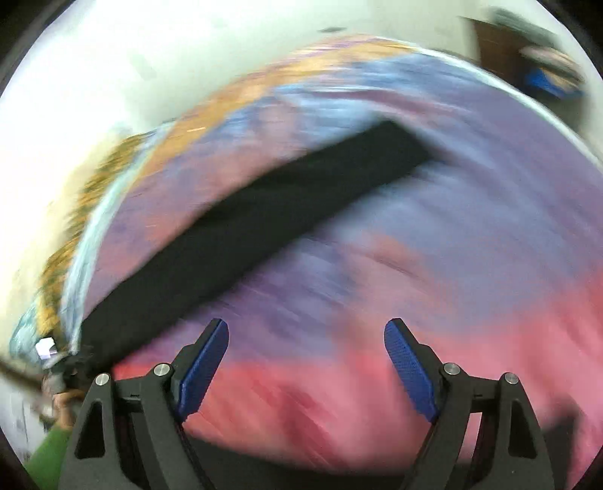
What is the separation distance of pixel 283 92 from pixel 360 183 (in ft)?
1.626

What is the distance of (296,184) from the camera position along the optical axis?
31.7cm

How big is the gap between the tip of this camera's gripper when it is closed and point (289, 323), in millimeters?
104

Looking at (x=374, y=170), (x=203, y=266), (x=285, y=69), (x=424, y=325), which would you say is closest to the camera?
(x=424, y=325)

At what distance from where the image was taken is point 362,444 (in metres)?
0.146

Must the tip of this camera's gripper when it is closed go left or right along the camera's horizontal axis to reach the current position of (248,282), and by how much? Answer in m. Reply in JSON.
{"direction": "left", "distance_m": 0.069}

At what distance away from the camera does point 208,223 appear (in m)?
0.367

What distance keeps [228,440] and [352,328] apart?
0.606 feet

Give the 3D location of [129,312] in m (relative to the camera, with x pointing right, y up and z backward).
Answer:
(-0.363, -0.112, -0.368)

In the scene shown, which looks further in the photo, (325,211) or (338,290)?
(325,211)

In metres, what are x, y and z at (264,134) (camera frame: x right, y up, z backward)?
(-0.087, 0.262, -0.436)

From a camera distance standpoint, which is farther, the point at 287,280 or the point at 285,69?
the point at 285,69

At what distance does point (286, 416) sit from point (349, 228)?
0.204 meters

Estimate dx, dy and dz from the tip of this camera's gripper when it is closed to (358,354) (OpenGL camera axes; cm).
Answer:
(4.6, -4.8, -5.8)

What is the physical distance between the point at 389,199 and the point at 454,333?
0.158 m

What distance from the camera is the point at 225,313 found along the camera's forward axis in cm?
26.7

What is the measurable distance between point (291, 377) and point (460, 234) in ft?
0.708

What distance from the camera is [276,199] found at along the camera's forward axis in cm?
31.9

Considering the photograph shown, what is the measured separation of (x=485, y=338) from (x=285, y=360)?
0.188 meters

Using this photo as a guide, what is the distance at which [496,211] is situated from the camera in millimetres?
183

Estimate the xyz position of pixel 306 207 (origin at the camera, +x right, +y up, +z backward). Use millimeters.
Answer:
(1, 64, -289)

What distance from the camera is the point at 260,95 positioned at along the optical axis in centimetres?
62.0

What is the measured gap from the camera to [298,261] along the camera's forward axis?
258mm

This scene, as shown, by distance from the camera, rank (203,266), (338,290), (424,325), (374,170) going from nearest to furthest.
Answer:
(424,325)
(338,290)
(374,170)
(203,266)

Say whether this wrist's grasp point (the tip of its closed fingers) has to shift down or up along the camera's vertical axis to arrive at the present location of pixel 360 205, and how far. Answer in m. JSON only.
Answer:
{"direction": "up", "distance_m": 0.097}

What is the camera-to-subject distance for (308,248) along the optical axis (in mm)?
260

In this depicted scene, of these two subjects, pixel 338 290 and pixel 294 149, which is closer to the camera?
pixel 338 290
